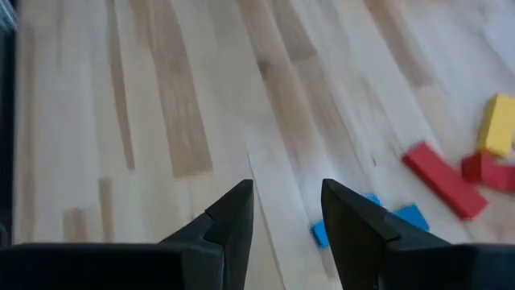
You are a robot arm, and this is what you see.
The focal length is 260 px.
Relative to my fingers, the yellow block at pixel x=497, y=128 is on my right.
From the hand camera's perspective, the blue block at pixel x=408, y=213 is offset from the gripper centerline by 10.2 cm down.
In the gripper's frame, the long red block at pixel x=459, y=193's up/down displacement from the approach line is 8.7 cm down.
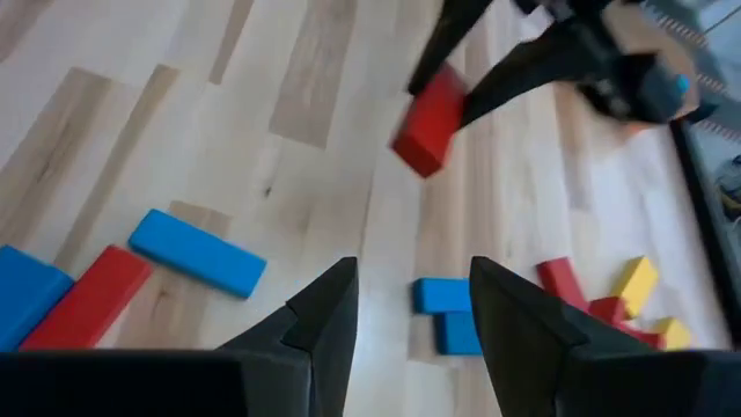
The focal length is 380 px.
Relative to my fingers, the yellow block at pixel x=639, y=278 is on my right.
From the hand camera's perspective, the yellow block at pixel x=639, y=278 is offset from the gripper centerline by 14.0 cm down.
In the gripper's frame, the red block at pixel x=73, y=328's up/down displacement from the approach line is 6.4 cm down.
